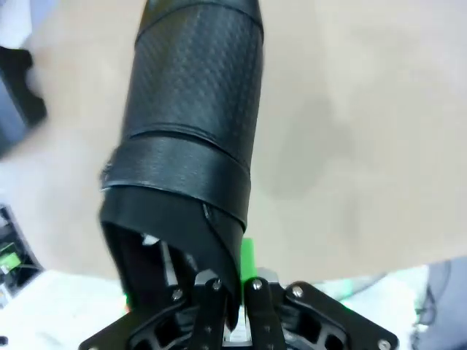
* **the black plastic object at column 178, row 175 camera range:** 9 cm.
